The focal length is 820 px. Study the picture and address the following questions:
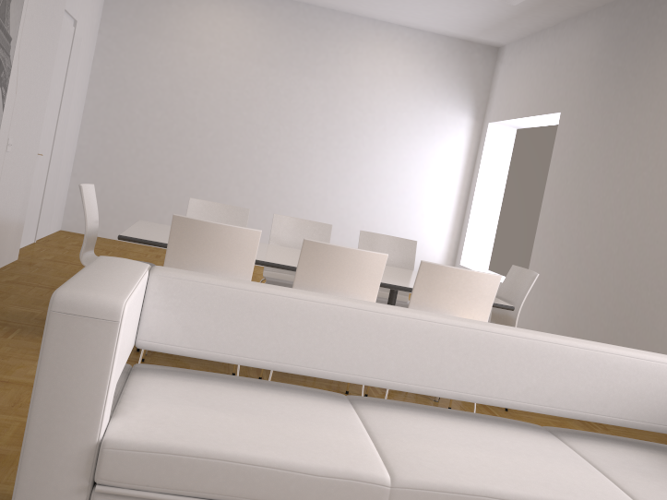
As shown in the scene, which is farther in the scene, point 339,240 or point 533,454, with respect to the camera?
point 339,240

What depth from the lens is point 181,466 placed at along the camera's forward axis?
209cm

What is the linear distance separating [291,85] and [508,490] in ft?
29.2

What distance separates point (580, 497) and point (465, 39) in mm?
9288

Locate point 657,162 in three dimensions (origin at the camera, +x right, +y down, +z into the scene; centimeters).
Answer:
(258, -70, 648)

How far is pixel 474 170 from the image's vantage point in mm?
11064

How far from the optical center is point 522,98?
9.72 meters

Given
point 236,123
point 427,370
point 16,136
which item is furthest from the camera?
point 236,123

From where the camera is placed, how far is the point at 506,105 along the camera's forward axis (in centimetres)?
1023

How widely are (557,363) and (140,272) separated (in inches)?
57.6

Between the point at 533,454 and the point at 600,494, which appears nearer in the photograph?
the point at 600,494

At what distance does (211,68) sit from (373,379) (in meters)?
8.35

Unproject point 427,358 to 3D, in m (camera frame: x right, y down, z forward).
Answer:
(0.32, 0.37, 2.81)

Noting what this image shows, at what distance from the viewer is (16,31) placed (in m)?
5.88

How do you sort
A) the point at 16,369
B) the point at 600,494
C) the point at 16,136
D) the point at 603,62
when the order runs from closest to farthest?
the point at 600,494 → the point at 16,369 → the point at 16,136 → the point at 603,62

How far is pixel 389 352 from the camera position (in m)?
2.79

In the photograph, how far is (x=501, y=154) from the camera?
10.9 m

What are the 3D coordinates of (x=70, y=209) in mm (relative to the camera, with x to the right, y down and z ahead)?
(-3345, -513, 10417)

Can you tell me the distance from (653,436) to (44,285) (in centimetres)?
467

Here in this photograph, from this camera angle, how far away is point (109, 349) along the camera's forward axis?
80.5 inches

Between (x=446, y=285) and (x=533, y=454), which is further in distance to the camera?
(x=446, y=285)

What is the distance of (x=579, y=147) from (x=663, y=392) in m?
5.35

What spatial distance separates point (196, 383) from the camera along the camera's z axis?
8.78 feet
